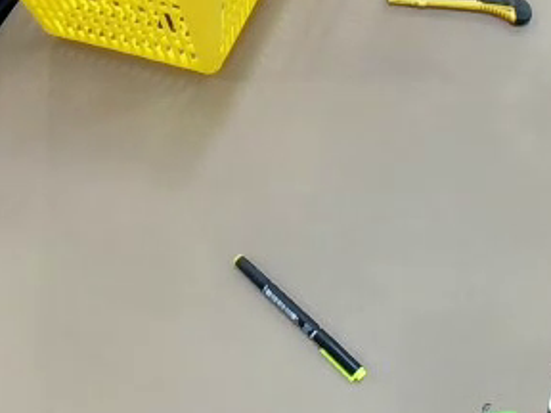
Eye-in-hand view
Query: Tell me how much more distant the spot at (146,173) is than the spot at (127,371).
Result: 3.0 inches
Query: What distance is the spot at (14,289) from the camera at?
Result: 21.1 inches
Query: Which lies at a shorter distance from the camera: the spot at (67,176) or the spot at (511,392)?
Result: The spot at (511,392)
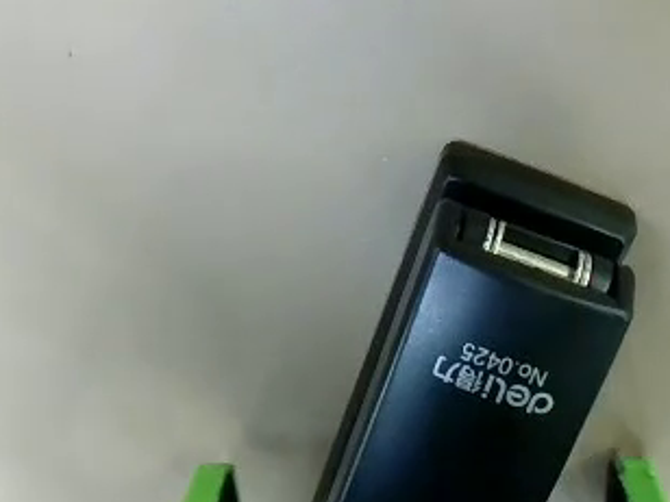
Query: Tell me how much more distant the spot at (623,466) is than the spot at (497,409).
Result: 1.5 inches
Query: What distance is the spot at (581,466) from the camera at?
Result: 5.8 inches
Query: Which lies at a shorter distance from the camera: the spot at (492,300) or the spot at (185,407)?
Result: The spot at (492,300)
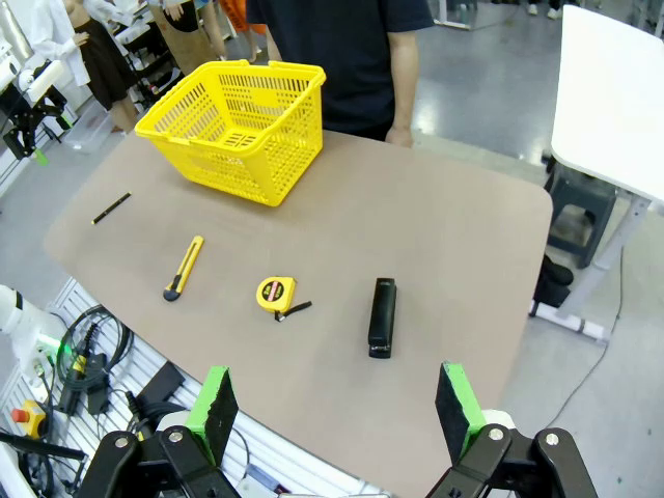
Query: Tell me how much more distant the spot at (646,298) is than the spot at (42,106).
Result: 33.9 inches
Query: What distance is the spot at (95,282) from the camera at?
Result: 29.0 inches
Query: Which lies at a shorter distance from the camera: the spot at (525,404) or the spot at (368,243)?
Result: The spot at (368,243)
